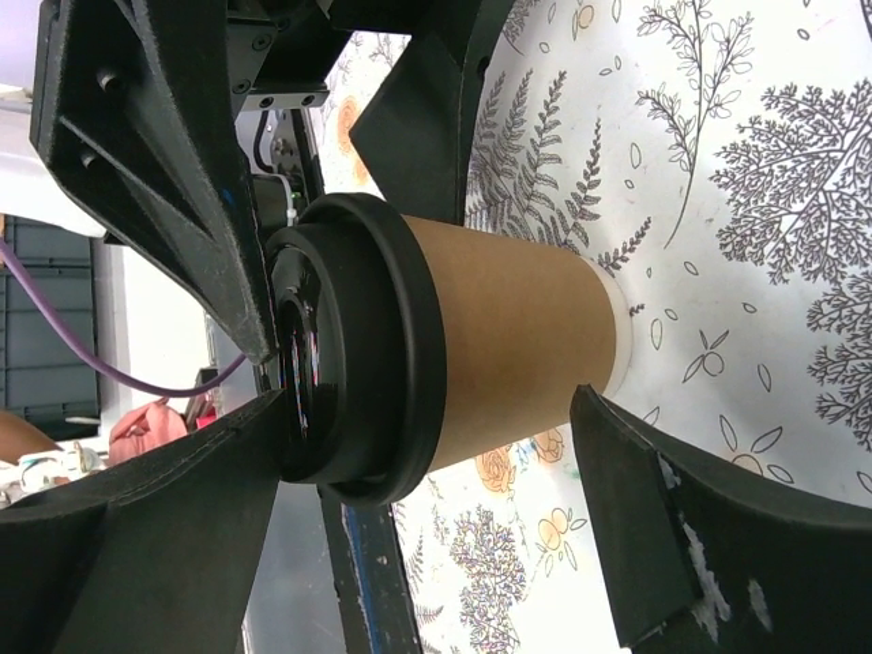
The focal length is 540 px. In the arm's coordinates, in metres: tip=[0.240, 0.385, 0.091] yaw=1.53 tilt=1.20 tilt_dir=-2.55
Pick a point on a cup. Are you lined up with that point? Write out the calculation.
Cup: pixel (440, 344)
Going straight down, the gripper lands at: (431, 401)
Gap right in the picture ≈ 0.025 m
Gap up in the picture ≈ 0.017 m
Picture right, in the arm's axes = (cos(yaw), sin(yaw)) = (cos(1.53), sin(1.53)) = (0.041, 0.999)
Picture up, in the arm's axes = (-sin(yaw), cos(yaw)) = (-0.999, 0.041)
Move = gap right * picture right + gap up * picture up = 0.025 * (0.041, 0.999) + 0.017 * (-0.999, 0.041) = (-0.016, 0.026) m
New position = tip + move = (0.240, 0.385) + (-0.016, 0.026) = (0.224, 0.411) m
Length of the move = sqrt((-0.016)^2 + 0.026^2) = 0.031 m
Lined up (within 0.02 m)? 0.031 >= 0.02, so no
